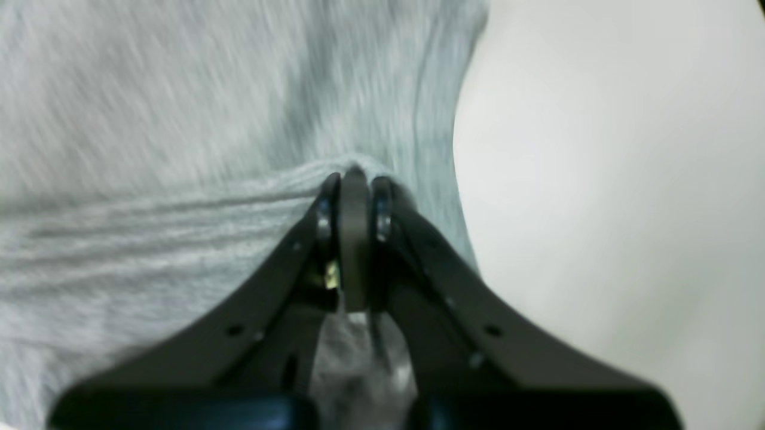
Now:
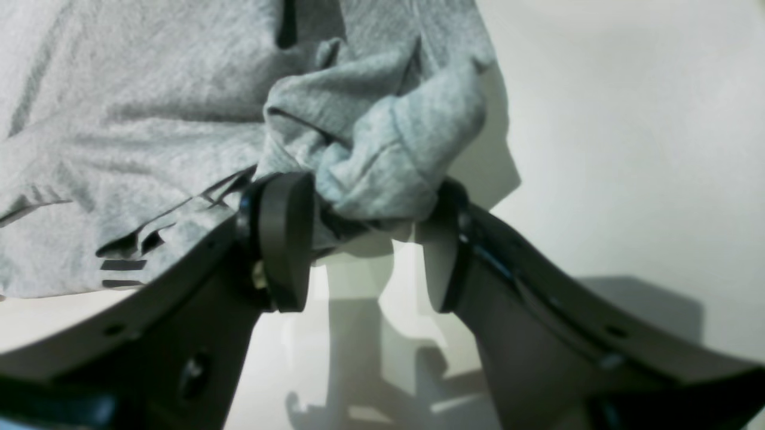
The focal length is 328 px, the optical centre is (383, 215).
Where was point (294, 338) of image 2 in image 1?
out of view
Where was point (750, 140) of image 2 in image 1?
[621, 349]
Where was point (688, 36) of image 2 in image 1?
[595, 275]
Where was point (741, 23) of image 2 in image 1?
[624, 273]
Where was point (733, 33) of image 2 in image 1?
[619, 279]
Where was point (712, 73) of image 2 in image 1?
[606, 302]
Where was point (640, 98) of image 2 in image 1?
[566, 312]
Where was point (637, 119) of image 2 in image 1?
[563, 326]
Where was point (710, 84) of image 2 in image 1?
[605, 310]
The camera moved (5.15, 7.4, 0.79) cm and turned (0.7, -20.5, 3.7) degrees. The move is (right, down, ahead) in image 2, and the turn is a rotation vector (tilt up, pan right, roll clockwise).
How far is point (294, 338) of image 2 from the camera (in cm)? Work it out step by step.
In image 1: out of view, so can't triangulate
Depth by eye ≈ 14.4 cm
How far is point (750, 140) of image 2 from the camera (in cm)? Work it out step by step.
In image 1: (621, 349)
Lens distortion: too large to triangulate
Depth by eye ≈ 9.0 cm
